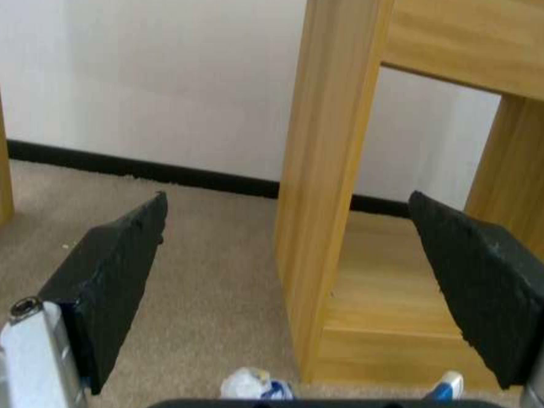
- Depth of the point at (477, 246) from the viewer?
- 88 millimetres.
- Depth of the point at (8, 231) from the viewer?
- 647 millimetres.
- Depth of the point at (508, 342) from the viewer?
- 78 millimetres.
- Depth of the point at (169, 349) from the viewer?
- 494 millimetres.
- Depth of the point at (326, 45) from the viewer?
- 474 millimetres.
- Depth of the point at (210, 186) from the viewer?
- 1011 millimetres.
